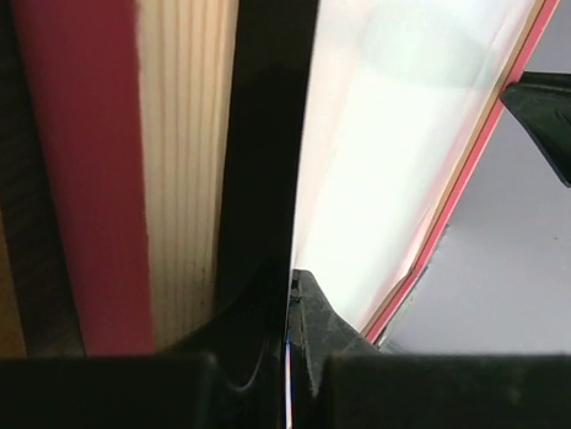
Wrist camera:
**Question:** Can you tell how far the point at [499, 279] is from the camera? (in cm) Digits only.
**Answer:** 76.0

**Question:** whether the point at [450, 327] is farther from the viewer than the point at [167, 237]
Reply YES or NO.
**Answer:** YES.

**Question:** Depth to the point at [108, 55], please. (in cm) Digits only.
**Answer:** 6.3

